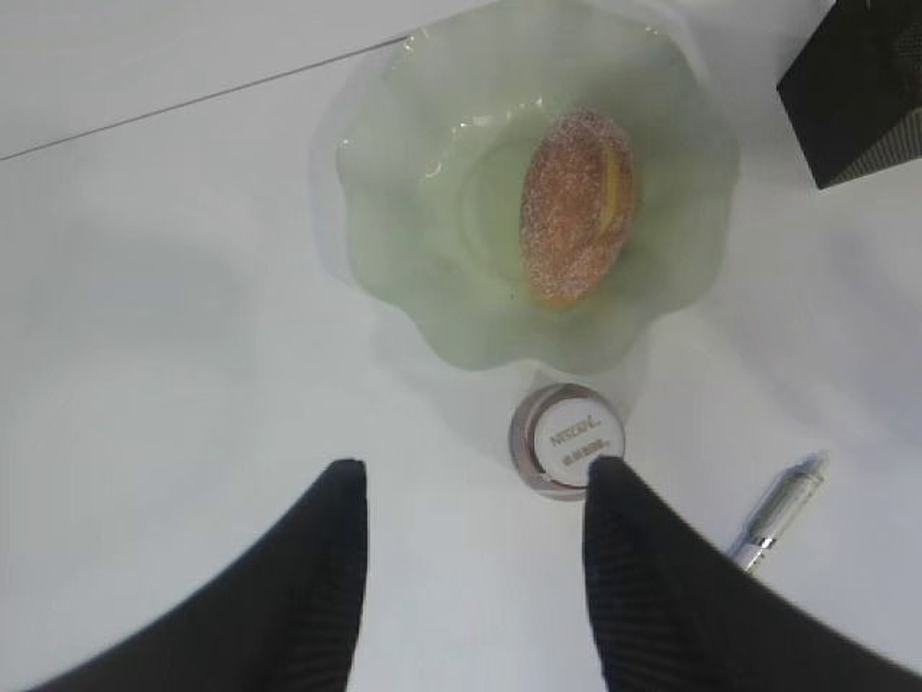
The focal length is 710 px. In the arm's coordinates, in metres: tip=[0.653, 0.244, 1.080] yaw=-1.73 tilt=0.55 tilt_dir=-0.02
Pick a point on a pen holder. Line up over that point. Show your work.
Pen holder: at (850, 90)
Where the gripper would land: (508, 467)
Offset right in the image ≈ 0.176 m
Offset up in the image ≈ 0.193 m
Image right, in the arm's axes = (cos(yaw), sin(yaw)) = (cos(-1.73), sin(-1.73)) = (-0.159, -0.987)
Image up, in the arm's axes = (-sin(yaw), cos(yaw)) = (0.987, -0.159)
Move = offset right · image right + offset up · image up = 0.176 · (-0.159, -0.987) + 0.193 · (0.987, -0.159) = (0.163, -0.204) m
New position = tip + move = (0.653, 0.244) + (0.163, -0.204) = (0.816, 0.040) m
Length of the move = √(0.163² + (-0.204)²) = 0.261 m
Lined up before moving (within 0.02 m)? 0.261 ≥ 0.02, so no
